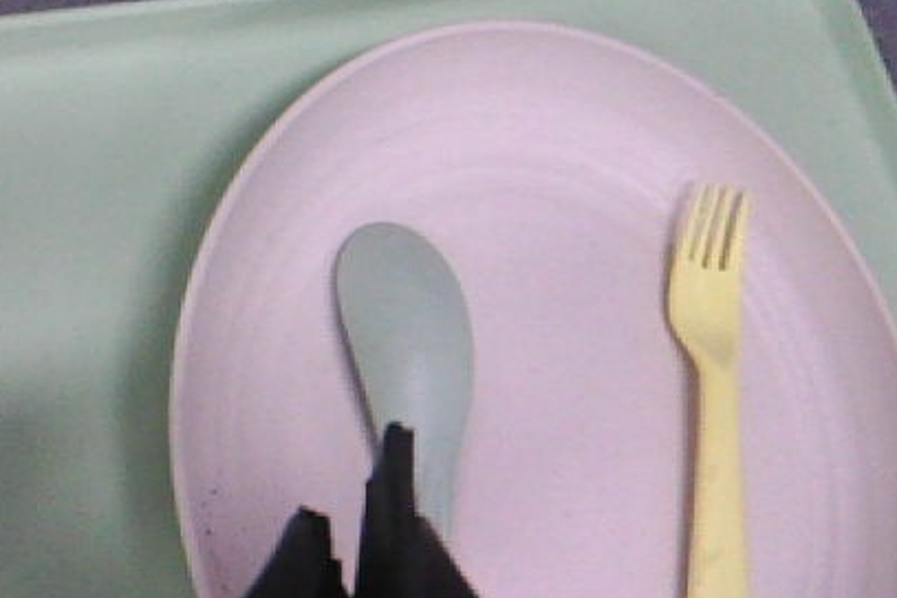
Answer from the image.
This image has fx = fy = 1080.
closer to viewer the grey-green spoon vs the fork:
The grey-green spoon
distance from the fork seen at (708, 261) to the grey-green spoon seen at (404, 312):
11.3 cm
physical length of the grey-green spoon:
7.1 cm
